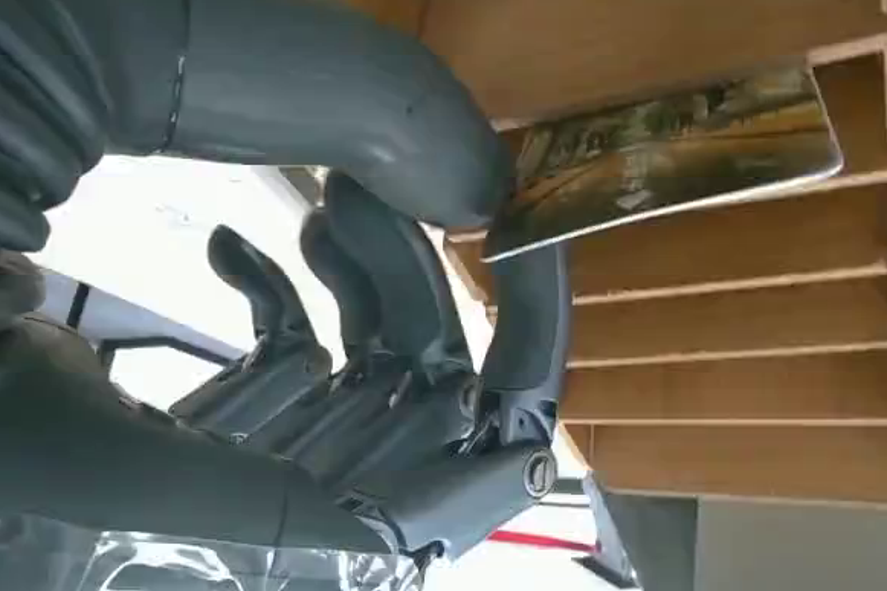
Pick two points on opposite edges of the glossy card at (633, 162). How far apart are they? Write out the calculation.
Real span ≈ 5.3 cm
Edges: (512, 192), (828, 116)
Span in the image = √((828 − 512)² + (192 − 116)²) = 325 px
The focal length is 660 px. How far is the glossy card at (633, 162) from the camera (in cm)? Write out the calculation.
Distance = focal length × real span ÷ span in the image = 660 × 5.3 ÷ 325 = 10.8 cm
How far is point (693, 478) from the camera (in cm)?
20.5
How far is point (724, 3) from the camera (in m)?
0.116
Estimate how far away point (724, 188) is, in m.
0.097
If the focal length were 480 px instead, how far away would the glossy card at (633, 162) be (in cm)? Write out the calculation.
Distance = focal length × real span ÷ span in the image = 480 × 5.3 ÷ 325 = 7.8 cm
